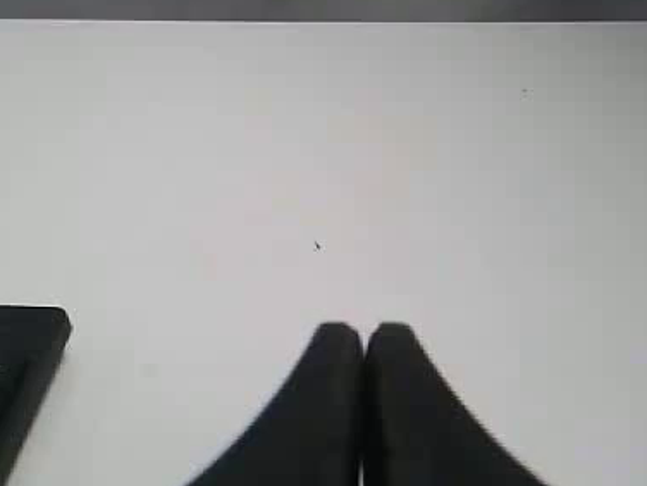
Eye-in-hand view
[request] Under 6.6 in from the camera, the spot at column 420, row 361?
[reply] Yes.
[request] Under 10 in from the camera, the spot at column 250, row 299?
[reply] No.
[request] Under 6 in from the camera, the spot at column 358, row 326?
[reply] No.
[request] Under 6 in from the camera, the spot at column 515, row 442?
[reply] No.
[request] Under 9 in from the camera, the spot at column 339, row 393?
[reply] Yes.
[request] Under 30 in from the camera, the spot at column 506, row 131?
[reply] Yes.
